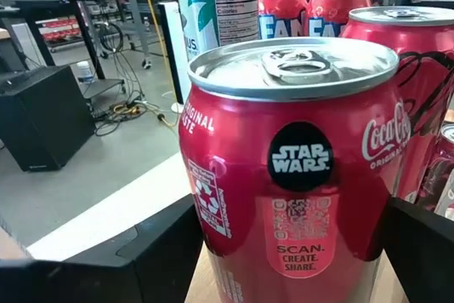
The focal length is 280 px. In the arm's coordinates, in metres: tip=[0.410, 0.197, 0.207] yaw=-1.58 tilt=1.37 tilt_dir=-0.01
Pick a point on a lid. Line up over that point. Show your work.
Lid: pixel (291, 68)
Spot straight below the gripper: (291, 203)
Error right in the picture ≈ -0.002 m
Error up in the picture ≈ -0.014 m, ignoring height (the point only appears above the landing spot because of the viewpoint)
Picture right, in the arm's axes = (cos(yaw), sin(yaw)) = (cos(-1.58), sin(-1.58)) = (-0.009, -1.000)
Picture up, in the arm's axes = (-sin(yaw), cos(yaw)) = (1.000, -0.009)
Move = error right × picture right + error up × picture up = -0.002 × (-0.009, -1.000) + (-0.014) × (1.000, -0.009) = (-0.014, 0.002) m
Goal = tip + move = (0.410, 0.197) + (-0.014, 0.002) = (0.396, 0.199) m
Length of the move = √((-0.014)² + 0.002²) = 0.014 m
Lined up before the move (within 0.02 m)? 0.014 < 0.02, so yes
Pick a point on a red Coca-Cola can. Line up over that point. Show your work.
Red Coca-Cola can: pixel (294, 128)
Spot straight below the gripper: (291, 203)
Error right in the picture ≈ -0.003 m
Error up in the picture ≈ -0.032 m, ignoring height (the point only appears above the landing spot because of the viewpoint)
Picture right, in the arm's axes = (cos(yaw), sin(yaw)) = (cos(-1.58), sin(-1.58)) = (-0.009, -1.000)
Picture up, in the arm's axes = (-sin(yaw), cos(yaw)) = (1.000, -0.009)
Move = error right × picture right + error up × picture up = -0.003 × (-0.009, -1.000) + (-0.032) × (1.000, -0.009) = (-0.032, 0.003) m
Goal = tip + move = (0.410, 0.197) + (-0.032, 0.003) = (0.378, 0.200) m
Length of the move = √((-0.032)² + 0.003²) = 0.032 m
Lined up before the move (within 0.02 m)? 0.032 ≥ 0.02, so no
